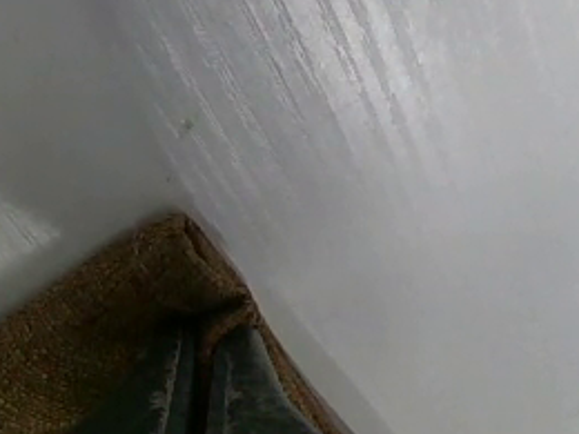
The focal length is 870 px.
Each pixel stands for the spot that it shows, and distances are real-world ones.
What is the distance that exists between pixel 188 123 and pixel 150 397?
42 millimetres

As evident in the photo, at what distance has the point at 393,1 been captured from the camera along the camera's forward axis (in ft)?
0.401

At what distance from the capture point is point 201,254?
0.141 meters

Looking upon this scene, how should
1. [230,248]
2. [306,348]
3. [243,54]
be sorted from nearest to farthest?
[243,54]
[230,248]
[306,348]

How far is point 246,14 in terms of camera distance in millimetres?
118

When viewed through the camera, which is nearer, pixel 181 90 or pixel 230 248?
pixel 181 90

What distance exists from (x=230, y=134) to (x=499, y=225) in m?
0.054

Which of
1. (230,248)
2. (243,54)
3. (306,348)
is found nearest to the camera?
(243,54)

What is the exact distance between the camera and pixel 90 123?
4.85 inches

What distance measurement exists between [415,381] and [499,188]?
4.9 cm

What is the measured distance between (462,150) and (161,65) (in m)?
0.051

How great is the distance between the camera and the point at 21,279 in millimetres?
138

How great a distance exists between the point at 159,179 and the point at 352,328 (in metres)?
0.052

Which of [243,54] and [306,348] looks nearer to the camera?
[243,54]

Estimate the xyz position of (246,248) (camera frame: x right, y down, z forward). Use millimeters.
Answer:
(-7, 5, 145)

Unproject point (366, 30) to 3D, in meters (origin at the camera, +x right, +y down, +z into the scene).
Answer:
(0.011, -0.026, 0.124)

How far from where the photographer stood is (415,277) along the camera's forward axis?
0.159 metres

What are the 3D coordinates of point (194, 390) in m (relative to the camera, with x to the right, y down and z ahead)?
(-0.012, 0.023, 0.113)

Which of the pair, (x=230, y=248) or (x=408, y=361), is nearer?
(x=230, y=248)

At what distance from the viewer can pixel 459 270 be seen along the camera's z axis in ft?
0.525

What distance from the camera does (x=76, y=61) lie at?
0.383 ft

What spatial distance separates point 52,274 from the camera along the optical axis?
0.139 meters
